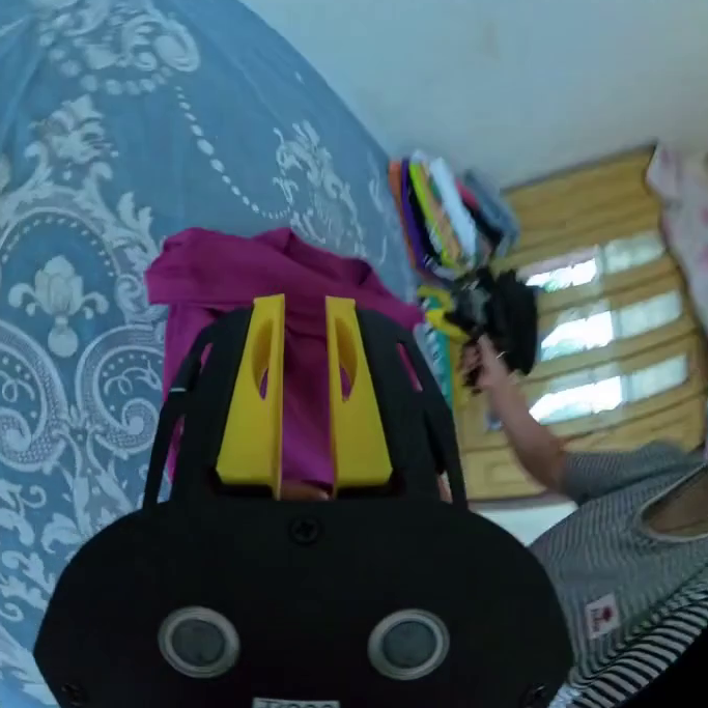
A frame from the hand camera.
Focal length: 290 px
depth of the spot at (539, 198) (feet):
7.7
camera range to the spot at (536, 252) (feet):
8.1
how much farther the spot at (376, 125) is than the spot at (275, 189) (feet):
2.7
camera range to the spot at (373, 57) (feet):
2.9
the spot at (562, 334)-the spot at (458, 97) closer to camera:
spot at (458, 97)
